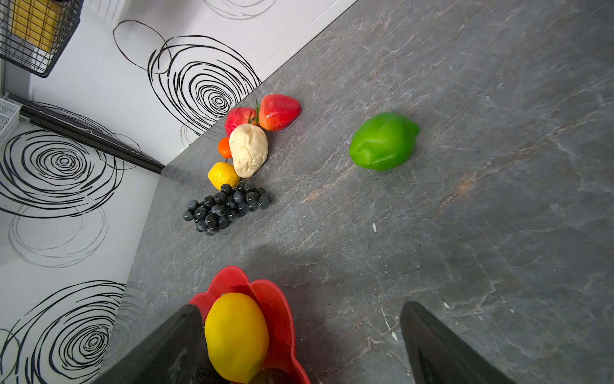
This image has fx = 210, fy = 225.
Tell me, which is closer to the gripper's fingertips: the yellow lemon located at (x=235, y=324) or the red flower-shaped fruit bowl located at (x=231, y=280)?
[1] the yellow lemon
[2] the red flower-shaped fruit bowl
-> [1] the yellow lemon
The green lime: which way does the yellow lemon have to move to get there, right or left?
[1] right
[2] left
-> [1] right
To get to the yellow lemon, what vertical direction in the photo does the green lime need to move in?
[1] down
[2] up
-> [1] down
